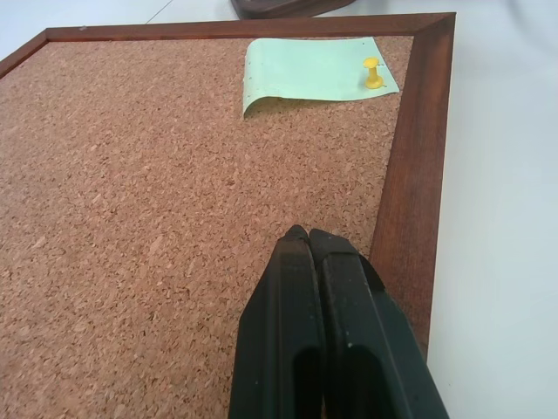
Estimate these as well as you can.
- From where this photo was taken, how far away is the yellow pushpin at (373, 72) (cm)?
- around 14.7 cm
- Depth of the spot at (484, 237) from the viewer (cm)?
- around 11.2 cm
